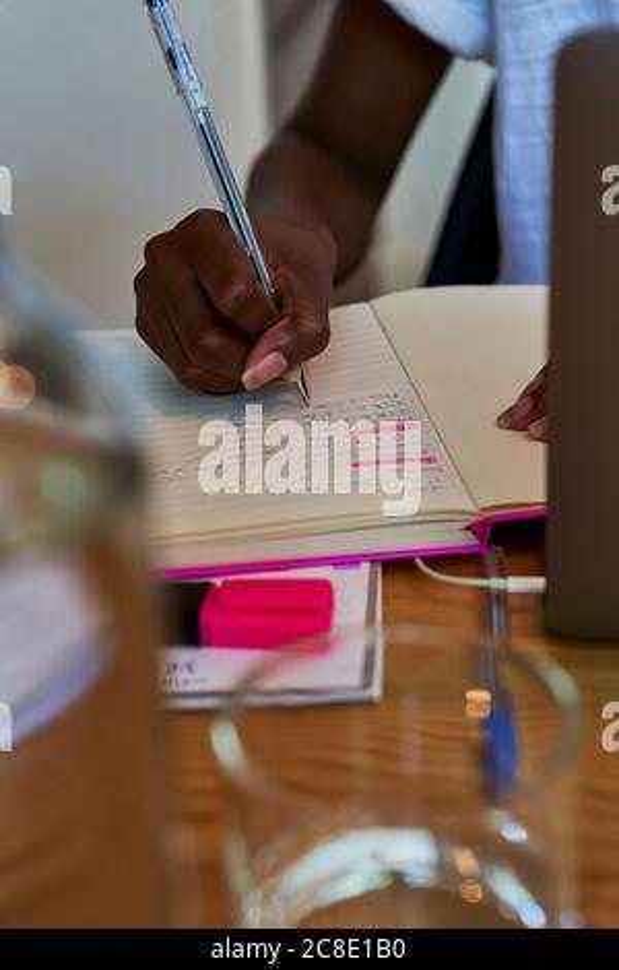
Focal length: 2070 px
1. Which sits further from the lens, the point at [615, 389] or the drinking glass at [403, 793]? Reply in plain English.
The more distant is the point at [615, 389].
2. depth from camera for the pen at [498, 692]
Reply in plain English.
Around 58.4 centimeters.
3. the point at [261, 601] further from lens than the point at [471, 376]
Reply YES or NO.
NO
4. distance camera the point at [263, 331]
Reply in plain English.
About 82.7 centimeters.
